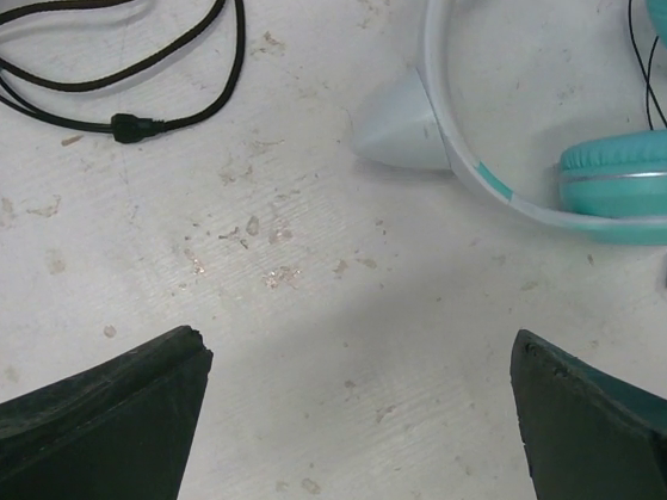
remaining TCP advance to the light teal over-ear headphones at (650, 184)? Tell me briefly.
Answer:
105 mm ahead.
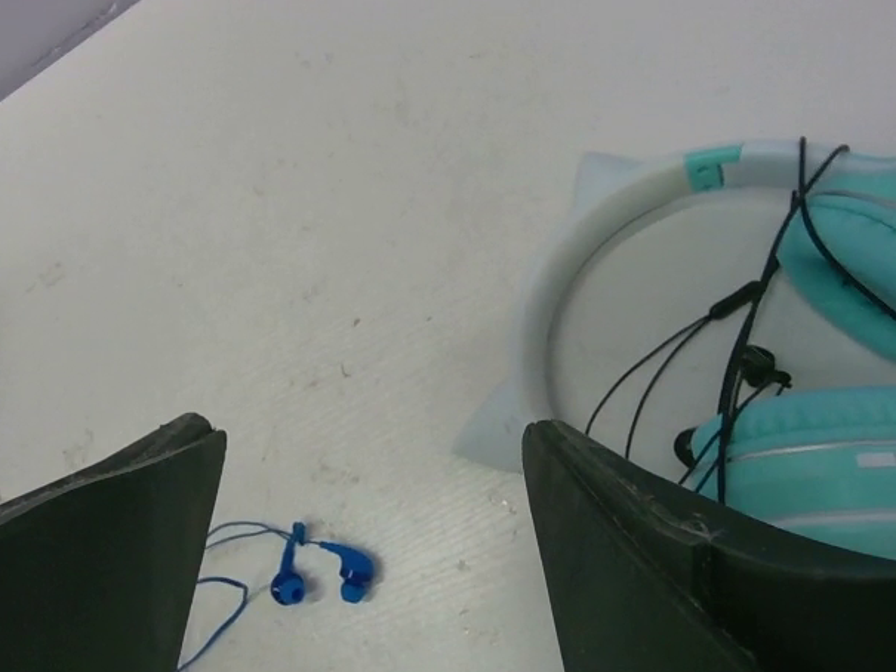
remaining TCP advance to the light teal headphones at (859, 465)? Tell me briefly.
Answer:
16 mm ahead.
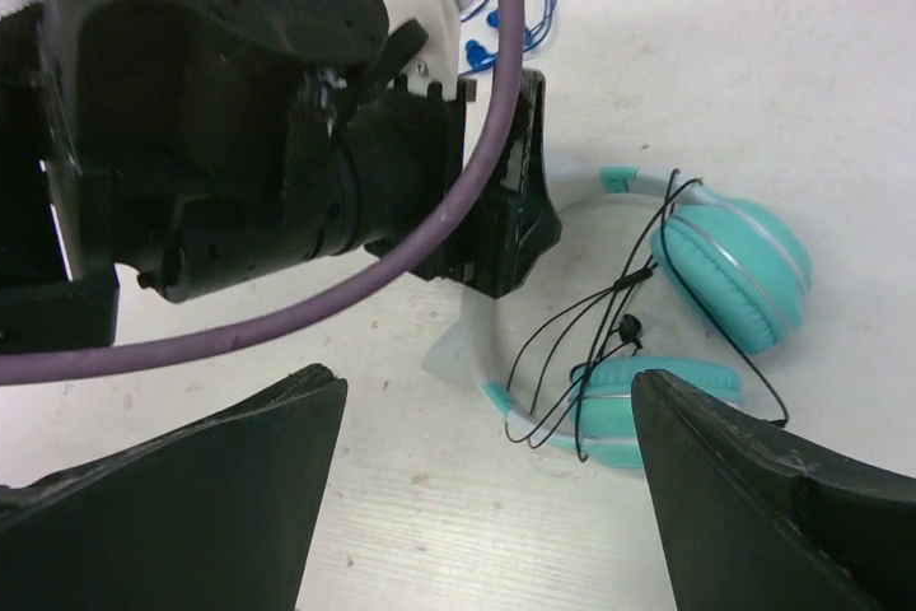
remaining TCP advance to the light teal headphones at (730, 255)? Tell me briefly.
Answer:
110 mm ahead.
